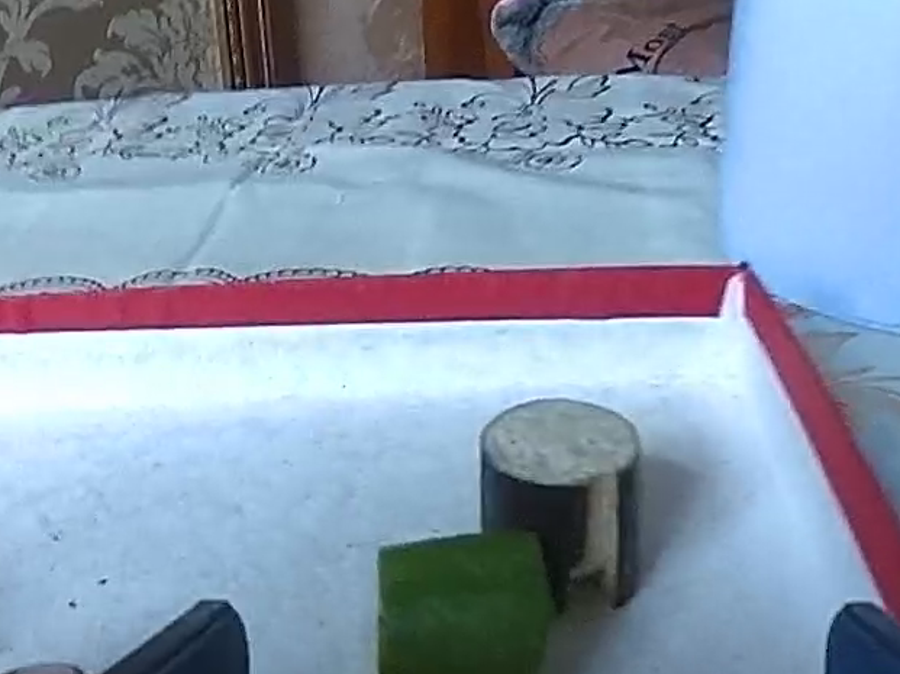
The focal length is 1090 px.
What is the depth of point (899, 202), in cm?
33.4
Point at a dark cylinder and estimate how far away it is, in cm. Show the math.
Pixel: (564, 505)
Edges: (560, 399), (560, 610)
Size in the image = 610 − 399 = 211 px
Physical size ≈ 4.5 cm
Depth = focal length × physical size ÷ size in the image = 1090 × 4.5 ÷ 211 = 23.2 cm
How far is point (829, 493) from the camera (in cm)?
23.3
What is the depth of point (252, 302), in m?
0.30
